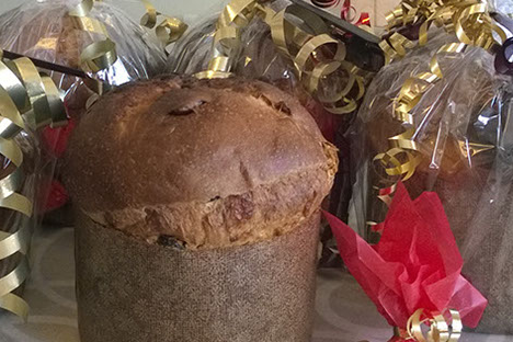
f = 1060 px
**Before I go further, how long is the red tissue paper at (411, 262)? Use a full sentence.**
The maximum extent of the red tissue paper at (411, 262) is roughly 13.4 centimetres.

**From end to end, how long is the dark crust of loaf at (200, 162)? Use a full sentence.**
Measured end to end, the dark crust of loaf at (200, 162) is approximately 18.3 centimetres.

